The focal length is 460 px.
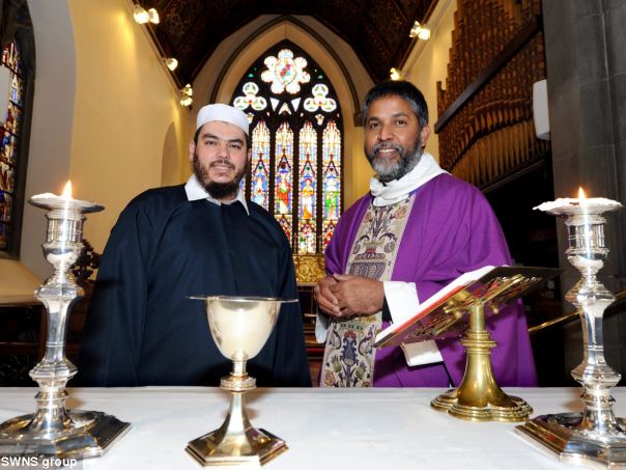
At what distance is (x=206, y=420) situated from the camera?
3.51ft

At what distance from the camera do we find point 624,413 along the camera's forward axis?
45.5 inches

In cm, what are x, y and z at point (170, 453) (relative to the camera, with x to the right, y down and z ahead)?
(-27, 41, 86)

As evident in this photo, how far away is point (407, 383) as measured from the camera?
1808 mm

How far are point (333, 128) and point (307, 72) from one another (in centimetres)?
174

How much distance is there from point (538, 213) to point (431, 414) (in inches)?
160

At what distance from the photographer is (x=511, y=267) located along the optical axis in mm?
965

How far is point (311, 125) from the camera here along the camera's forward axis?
11.9 m

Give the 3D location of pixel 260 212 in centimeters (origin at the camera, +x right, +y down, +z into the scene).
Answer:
(-28, -12, 240)

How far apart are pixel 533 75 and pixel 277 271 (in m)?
2.83

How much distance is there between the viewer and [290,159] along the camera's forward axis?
11.7 m

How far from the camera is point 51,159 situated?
521 centimetres

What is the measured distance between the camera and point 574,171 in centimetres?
289

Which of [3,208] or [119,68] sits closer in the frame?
[3,208]

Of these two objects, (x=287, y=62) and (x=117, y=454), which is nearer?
(x=117, y=454)

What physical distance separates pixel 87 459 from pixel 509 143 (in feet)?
13.3

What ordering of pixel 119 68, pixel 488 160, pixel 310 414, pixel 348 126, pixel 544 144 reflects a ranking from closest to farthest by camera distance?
pixel 310 414 < pixel 544 144 < pixel 488 160 < pixel 119 68 < pixel 348 126

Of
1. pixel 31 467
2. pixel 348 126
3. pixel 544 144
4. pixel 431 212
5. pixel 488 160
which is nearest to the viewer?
pixel 31 467

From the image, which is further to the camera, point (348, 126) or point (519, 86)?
point (348, 126)

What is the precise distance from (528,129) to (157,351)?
3.32 m

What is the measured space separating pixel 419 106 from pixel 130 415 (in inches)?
68.8

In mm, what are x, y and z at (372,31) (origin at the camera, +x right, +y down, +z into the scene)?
(1321, -4503, 10104)

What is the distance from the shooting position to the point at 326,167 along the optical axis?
1165 centimetres
